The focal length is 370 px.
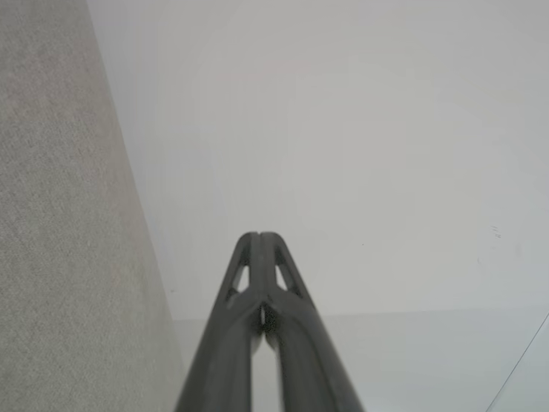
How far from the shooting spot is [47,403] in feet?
0.787

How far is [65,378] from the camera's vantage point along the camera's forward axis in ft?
0.854

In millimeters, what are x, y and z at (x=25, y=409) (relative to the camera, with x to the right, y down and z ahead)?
(-152, 125, 217)

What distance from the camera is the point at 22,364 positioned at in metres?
0.214

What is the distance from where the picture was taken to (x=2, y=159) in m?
0.200

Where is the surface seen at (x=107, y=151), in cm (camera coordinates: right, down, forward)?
(-16.4, -5.4, 34.8)

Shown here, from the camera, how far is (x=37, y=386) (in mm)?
229

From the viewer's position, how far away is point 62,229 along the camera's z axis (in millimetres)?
261

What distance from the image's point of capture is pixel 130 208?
0.408 meters

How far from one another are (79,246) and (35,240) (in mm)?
57

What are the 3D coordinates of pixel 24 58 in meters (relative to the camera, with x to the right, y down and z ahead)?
(-0.163, -0.096, 0.223)

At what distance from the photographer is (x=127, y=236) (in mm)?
399

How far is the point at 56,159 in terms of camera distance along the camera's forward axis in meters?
0.255

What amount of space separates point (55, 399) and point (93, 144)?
0.668 ft
